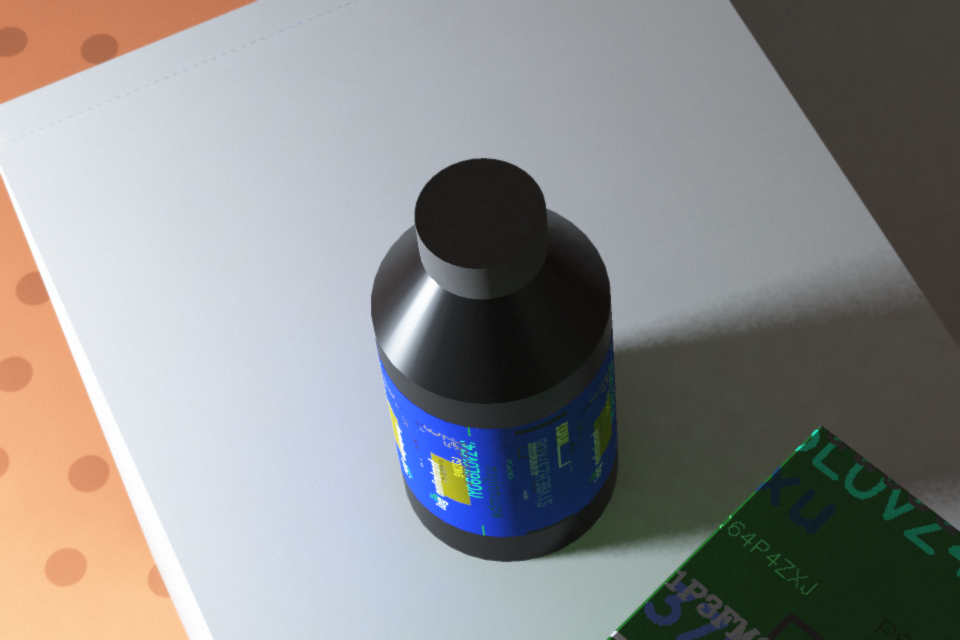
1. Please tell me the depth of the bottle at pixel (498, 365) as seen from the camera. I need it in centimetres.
60.6
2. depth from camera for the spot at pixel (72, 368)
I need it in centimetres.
105.7
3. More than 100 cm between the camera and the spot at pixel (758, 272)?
No
